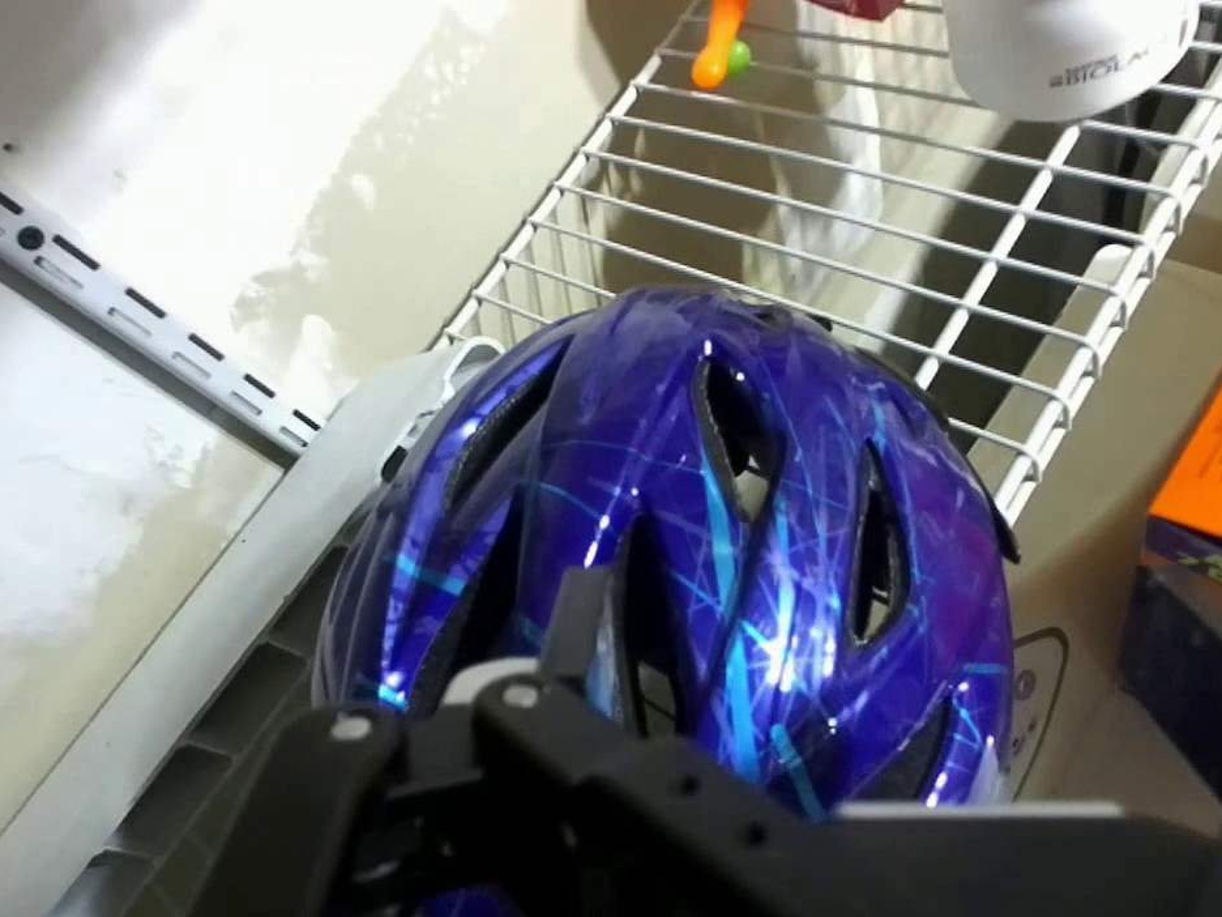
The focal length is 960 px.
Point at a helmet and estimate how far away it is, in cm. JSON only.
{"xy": [683, 446], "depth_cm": 24.1}
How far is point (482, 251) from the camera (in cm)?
53.5
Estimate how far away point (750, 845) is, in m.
0.08
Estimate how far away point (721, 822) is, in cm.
8.6
